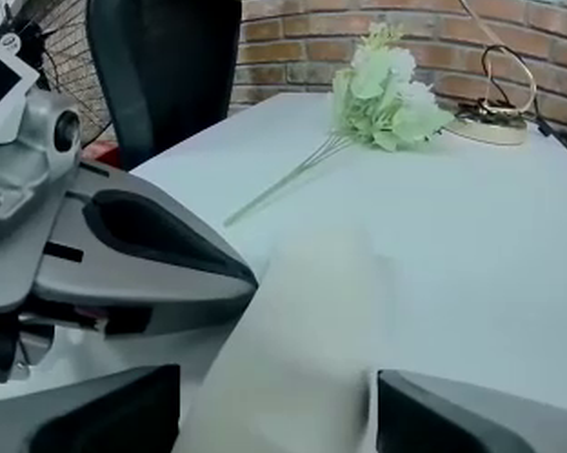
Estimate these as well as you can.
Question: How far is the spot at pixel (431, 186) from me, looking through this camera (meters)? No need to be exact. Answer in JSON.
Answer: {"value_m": 0.26}

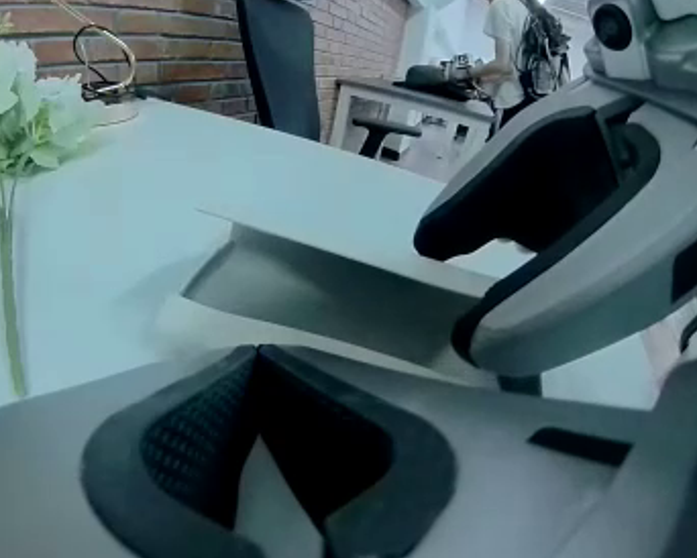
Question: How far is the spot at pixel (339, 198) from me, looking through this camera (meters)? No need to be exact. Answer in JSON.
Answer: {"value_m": 0.27}

